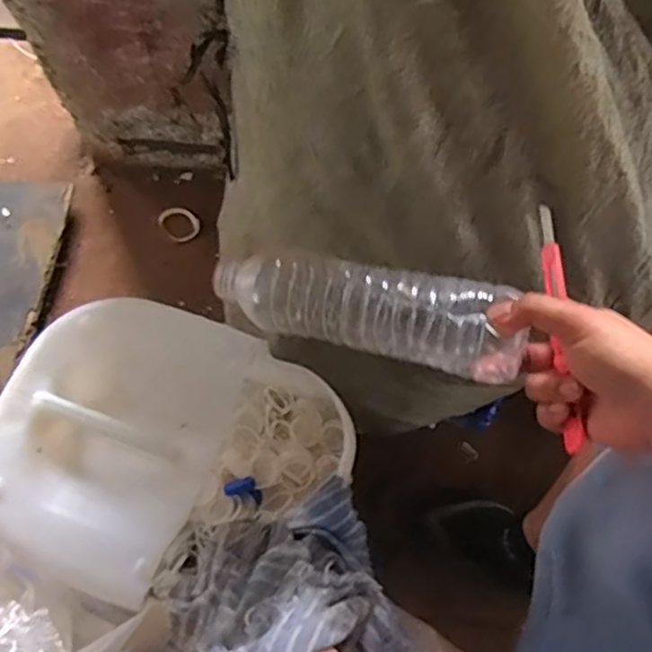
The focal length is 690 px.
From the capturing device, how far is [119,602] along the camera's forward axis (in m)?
0.51

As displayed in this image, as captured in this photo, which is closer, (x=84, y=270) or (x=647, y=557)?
(x=647, y=557)

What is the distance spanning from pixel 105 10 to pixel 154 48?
70 millimetres

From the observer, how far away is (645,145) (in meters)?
0.51

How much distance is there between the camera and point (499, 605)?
2.761ft

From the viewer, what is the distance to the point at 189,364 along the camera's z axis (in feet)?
1.93

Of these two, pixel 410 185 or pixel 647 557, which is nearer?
pixel 647 557

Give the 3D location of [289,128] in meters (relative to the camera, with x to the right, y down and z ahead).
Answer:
(-0.030, -0.160, 0.564)

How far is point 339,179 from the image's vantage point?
556 mm

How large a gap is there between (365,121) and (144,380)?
27.7cm

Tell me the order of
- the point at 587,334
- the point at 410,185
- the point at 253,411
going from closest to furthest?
the point at 587,334
the point at 410,185
the point at 253,411

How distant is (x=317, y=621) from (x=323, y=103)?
1.205 feet

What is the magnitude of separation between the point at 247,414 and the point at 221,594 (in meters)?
0.26

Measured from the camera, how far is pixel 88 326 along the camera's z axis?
57.5 cm

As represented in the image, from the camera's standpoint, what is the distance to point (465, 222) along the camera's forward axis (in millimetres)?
534

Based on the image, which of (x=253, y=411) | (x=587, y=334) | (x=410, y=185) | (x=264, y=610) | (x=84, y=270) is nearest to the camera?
(x=587, y=334)

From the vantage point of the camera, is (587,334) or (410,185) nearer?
(587,334)

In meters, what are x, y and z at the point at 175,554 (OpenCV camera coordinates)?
(-0.150, 0.227, 0.690)

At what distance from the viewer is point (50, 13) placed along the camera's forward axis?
76.9 centimetres

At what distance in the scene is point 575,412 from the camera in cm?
41.2

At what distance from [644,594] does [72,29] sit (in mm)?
789

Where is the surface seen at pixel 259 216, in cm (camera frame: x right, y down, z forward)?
(-6.3, -10.5, 66.6)

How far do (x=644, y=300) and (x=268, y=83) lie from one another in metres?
0.35
